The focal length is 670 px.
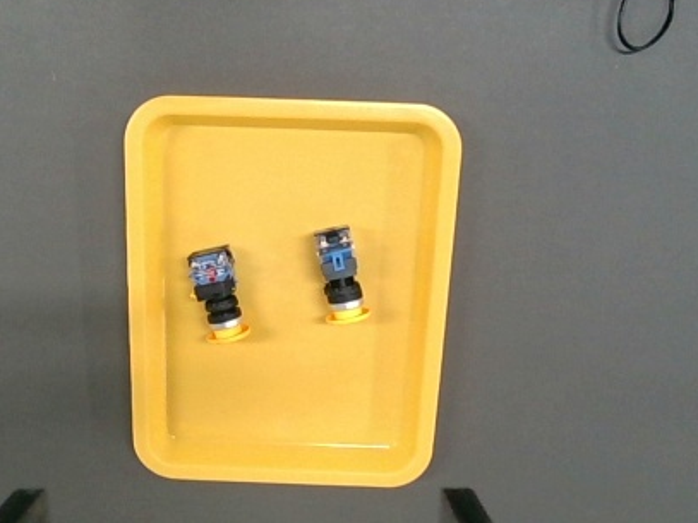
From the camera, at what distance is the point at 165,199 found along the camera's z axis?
55.0 cm

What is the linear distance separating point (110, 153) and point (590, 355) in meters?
0.454

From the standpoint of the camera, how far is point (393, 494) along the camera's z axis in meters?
0.630

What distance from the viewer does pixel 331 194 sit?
562mm

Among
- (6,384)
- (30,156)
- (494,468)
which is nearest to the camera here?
(30,156)

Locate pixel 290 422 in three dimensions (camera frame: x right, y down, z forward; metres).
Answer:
(-0.055, 0.149, 0.606)

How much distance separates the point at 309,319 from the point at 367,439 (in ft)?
0.420

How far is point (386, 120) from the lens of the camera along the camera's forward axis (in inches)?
20.91

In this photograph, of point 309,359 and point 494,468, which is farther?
point 494,468

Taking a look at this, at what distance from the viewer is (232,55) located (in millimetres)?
530

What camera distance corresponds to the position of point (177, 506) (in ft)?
2.026

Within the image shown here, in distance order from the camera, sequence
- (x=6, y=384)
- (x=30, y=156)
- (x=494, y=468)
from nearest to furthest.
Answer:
(x=30, y=156) < (x=6, y=384) < (x=494, y=468)

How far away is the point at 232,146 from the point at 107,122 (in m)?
0.106

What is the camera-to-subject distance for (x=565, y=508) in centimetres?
64.7

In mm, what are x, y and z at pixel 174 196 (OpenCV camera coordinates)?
(-148, -55, 550)

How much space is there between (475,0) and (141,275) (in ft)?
1.135

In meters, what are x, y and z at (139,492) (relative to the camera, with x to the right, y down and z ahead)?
(-0.201, 0.222, 0.611)

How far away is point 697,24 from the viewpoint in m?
0.555

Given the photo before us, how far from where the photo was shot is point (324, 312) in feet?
1.918

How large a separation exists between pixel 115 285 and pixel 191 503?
22.4 cm

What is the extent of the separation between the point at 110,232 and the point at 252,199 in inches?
4.98

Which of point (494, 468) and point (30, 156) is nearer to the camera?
point (30, 156)

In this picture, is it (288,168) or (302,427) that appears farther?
(302,427)
